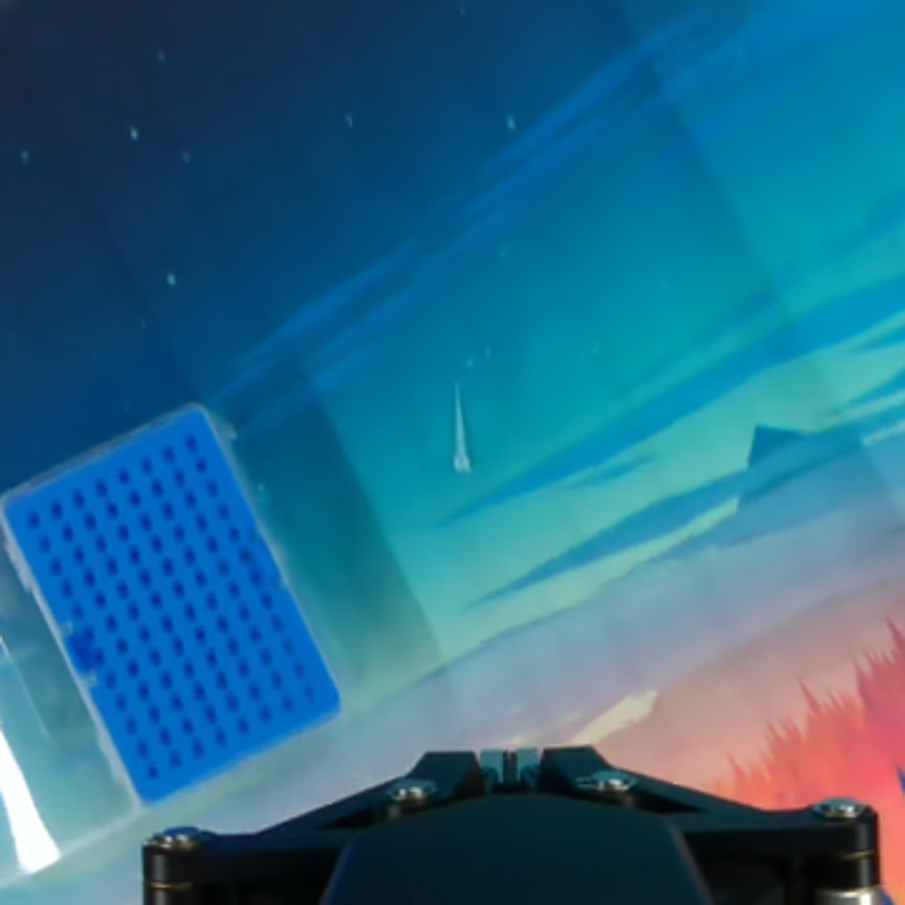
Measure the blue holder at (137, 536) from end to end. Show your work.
True span ~ 12.4 cm
Endpoints: (97, 450), (246, 758)
Apparent span = sqrt((246 - 97)**2 + (758 - 450)**2) = 342 px
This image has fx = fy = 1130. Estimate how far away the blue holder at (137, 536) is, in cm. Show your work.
Distance from the camera = focal length * true span / apparent span = 1130 * 12.4 / 342 = 41.0 cm
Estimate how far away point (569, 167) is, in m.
0.447
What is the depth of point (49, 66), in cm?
45.2
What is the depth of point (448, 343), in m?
0.446
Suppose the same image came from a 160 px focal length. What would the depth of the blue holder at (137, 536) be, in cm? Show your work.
Distance from the camera = focal length * true span / apparent span = 160 * 12.4 / 342 = 5.8 cm
